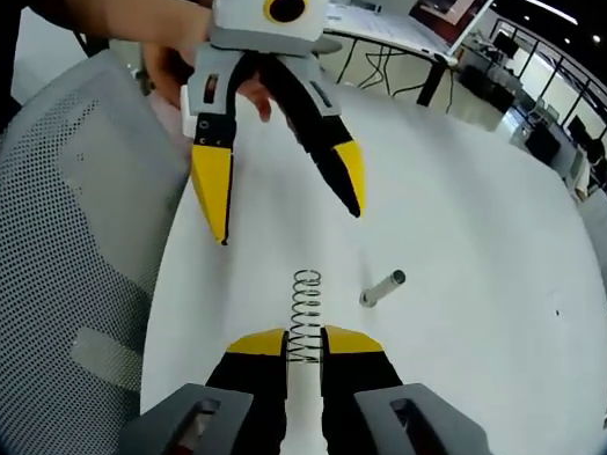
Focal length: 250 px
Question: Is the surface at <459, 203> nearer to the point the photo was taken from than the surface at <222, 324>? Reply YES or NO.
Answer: NO

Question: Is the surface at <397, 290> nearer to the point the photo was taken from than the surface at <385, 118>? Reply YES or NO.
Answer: YES

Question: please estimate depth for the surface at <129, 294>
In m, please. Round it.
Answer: 0.17 m

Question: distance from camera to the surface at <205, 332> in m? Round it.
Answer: 0.17 m

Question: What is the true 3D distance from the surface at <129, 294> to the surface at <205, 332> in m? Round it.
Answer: 0.08 m

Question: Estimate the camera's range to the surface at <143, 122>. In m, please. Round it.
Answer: 0.19 m

